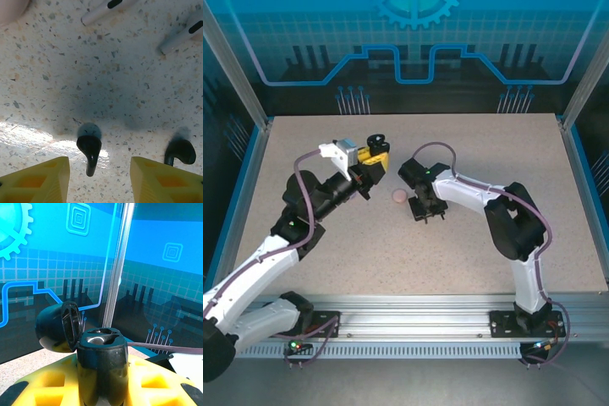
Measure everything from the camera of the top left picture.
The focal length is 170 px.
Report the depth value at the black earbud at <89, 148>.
around 10.5 cm
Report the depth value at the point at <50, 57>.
around 9.8 cm
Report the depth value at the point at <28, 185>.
around 7.1 cm
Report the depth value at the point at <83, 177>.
around 12.2 cm
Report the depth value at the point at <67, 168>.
around 8.8 cm
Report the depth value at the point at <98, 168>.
around 12.0 cm
